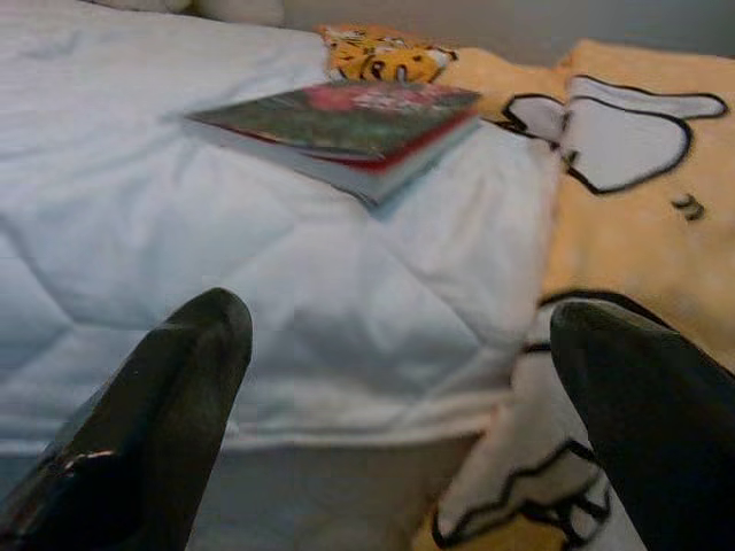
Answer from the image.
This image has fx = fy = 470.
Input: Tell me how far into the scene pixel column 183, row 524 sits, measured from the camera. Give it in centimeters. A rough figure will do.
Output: It's roughly 7 cm from the lens.
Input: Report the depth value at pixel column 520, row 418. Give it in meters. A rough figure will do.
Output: It's 0.24 m away.
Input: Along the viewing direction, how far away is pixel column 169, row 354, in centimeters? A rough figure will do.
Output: Its depth is about 7 cm.
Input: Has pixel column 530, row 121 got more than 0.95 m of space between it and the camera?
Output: No
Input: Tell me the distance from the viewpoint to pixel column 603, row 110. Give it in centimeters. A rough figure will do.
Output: 37 cm from the camera.
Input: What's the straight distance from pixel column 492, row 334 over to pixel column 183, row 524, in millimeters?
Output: Best guess: 204 mm.
